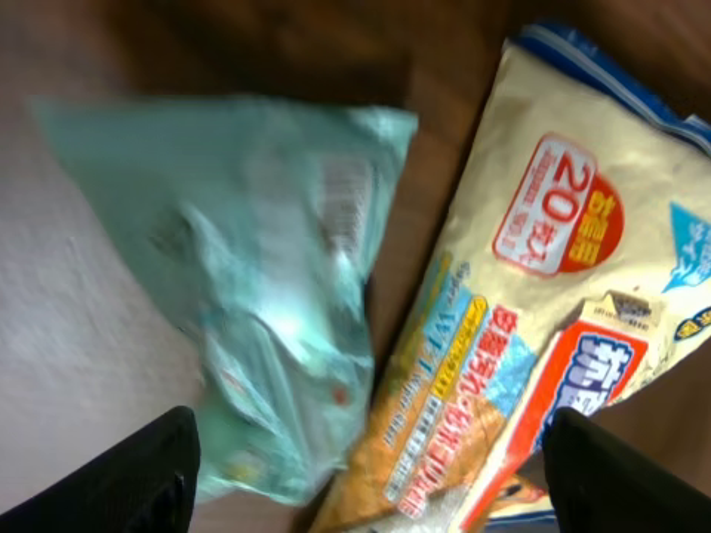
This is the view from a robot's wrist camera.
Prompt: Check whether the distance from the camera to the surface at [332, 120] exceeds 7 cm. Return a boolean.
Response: True

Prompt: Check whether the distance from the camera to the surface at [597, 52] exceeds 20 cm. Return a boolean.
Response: False

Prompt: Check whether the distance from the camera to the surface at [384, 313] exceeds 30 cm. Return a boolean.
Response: False

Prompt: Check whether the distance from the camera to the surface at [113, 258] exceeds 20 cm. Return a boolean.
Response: False

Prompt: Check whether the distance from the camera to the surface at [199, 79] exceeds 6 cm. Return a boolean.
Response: True

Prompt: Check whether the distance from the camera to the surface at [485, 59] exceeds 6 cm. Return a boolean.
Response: True

